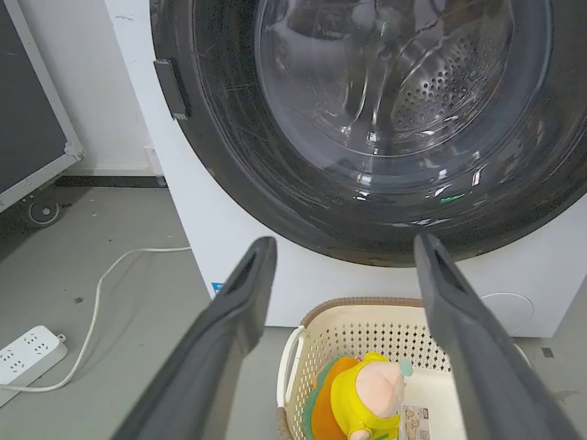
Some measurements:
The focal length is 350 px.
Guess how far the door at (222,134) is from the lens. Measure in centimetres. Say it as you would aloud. Forty-one centimetres.
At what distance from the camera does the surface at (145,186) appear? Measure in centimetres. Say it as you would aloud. One hundred twenty-eight centimetres.
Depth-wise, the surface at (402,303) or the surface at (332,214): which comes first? The surface at (332,214).
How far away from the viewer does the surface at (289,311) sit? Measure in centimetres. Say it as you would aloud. Sixty-two centimetres.
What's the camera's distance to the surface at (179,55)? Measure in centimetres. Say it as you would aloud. Thirty-seven centimetres.
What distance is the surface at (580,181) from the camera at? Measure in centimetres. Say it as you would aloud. Thirty-two centimetres.
